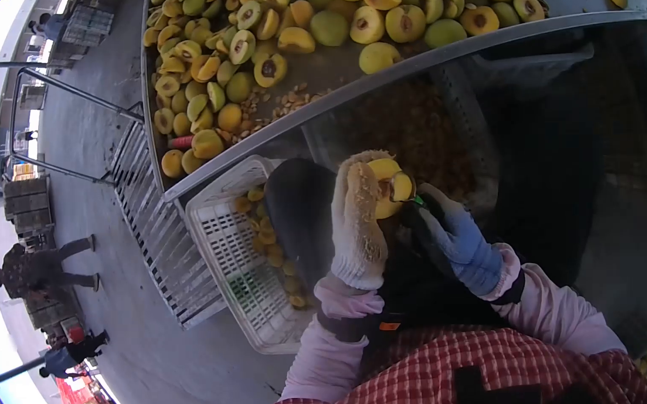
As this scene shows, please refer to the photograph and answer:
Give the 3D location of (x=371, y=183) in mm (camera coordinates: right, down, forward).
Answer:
(44, -17, 236)

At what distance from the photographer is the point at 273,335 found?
0.776 m

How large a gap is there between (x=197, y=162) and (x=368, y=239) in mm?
372

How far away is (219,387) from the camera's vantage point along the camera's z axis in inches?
53.24

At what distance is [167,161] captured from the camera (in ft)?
1.568

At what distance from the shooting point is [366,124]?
756 mm

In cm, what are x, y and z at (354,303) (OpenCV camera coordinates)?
(3.3, 11.2, 27.4)

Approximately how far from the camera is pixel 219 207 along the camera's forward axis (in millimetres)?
833

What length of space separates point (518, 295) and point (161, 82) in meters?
0.728

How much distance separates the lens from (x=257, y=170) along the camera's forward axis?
2.282ft

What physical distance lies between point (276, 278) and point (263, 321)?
0.202 meters

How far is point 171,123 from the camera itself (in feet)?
1.627

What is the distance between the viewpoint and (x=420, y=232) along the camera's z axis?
0.251m

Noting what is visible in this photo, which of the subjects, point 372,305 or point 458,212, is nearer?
point 458,212

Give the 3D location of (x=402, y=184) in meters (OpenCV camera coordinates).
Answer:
(0.080, -0.018, 0.256)

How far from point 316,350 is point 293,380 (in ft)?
0.226

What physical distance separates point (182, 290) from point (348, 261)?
1.015m

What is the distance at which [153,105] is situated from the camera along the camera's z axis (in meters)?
0.494

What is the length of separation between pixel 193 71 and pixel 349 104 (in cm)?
49.1
